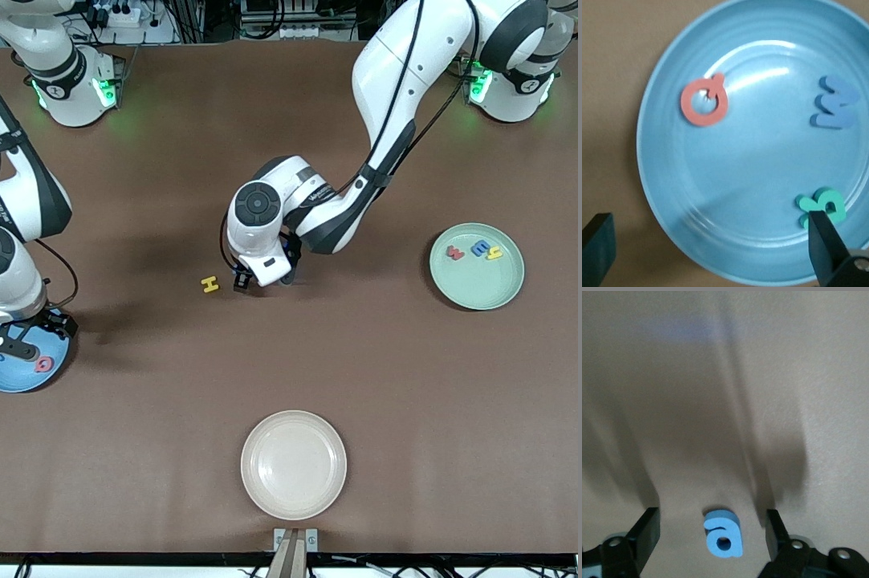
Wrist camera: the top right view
Q1. How much should the claw move across and up or down to aim at the blue plate at 767,154 (mm)?
A1. The alignment correction needed for the blue plate at 767,154 in the end effector's frame is 36 millimetres to the right and 9 millimetres up.

Q2. How far away along the pointing direction is the blue plate at 767,154 from the gripper fingertips (mm)?
A2. In the gripper's forward direction, the gap from the tips to the blue plate at 767,154 measures 74 millimetres.

